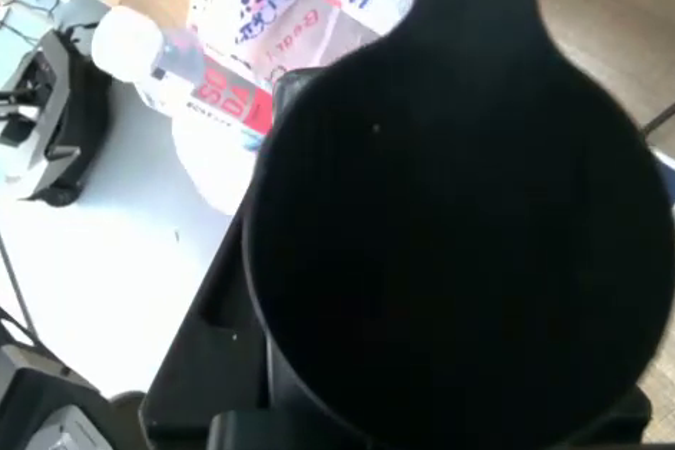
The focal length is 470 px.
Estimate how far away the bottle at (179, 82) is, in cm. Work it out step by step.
Actual size ≈ 4.9 cm
Endpoints: (158, 110), (204, 51)
Size in the image = √((204 - 158)² + (110 - 51)²) = 75 px
Depth = focal length × actual size / size in the image = 470 × 4.9 / 75 = 30.7 cm
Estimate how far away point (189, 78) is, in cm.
29.7
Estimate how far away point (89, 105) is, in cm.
174.5
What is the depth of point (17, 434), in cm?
52.1
